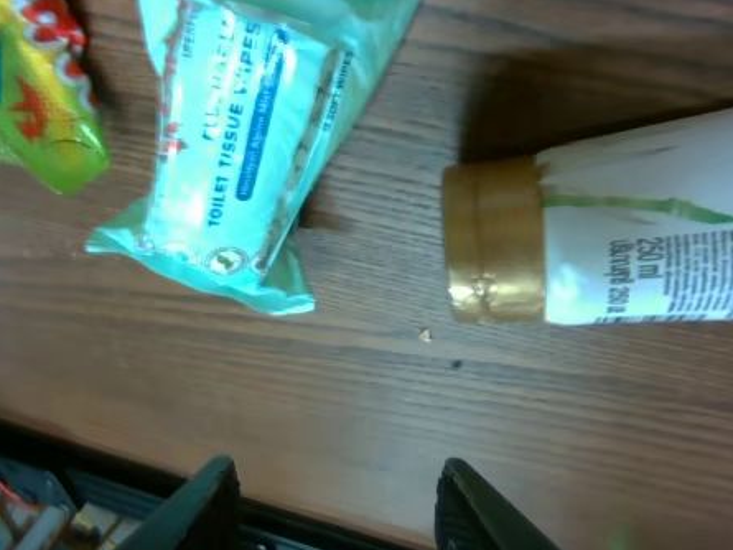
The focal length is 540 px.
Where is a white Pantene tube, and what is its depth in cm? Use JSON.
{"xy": [689, 219], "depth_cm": 12.4}
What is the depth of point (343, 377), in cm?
26.3
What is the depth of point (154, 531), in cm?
6.6
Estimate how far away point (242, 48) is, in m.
0.13
